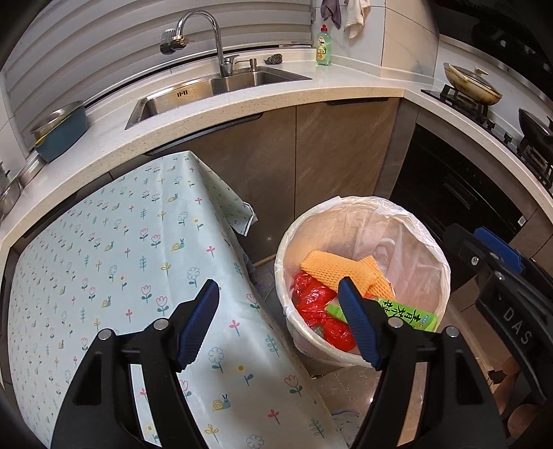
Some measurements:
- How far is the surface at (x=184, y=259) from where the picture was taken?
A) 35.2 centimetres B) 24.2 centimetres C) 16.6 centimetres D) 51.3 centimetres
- B
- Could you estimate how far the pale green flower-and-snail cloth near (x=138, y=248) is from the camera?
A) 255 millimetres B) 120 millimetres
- A
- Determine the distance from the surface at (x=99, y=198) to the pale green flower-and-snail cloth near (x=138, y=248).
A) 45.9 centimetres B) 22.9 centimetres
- B
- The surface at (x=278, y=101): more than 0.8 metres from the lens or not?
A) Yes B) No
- B
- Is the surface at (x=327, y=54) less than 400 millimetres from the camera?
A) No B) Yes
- A
